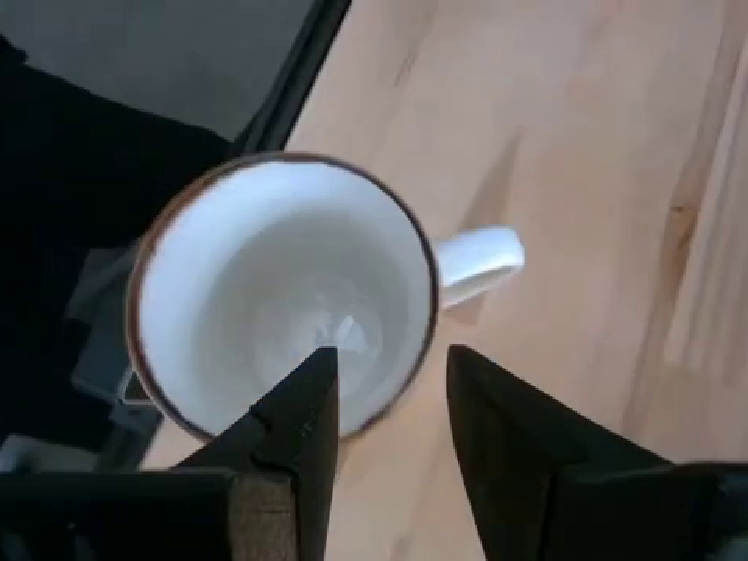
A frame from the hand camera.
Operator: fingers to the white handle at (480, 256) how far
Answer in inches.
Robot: ~2.7 in
